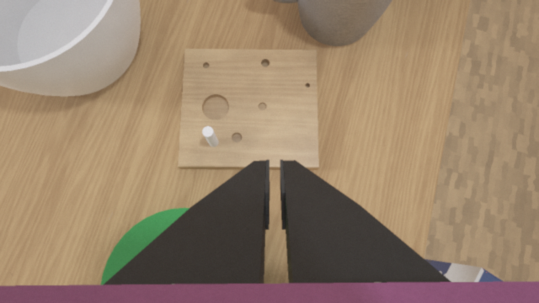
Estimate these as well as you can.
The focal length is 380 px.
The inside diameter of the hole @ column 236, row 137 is 9 mm.
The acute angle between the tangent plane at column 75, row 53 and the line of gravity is 2 deg.
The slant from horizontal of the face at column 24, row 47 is 0 deg.
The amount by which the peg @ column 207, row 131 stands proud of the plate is 35 mm.
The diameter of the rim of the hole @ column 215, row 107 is 24 mm.
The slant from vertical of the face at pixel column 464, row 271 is 0 deg.
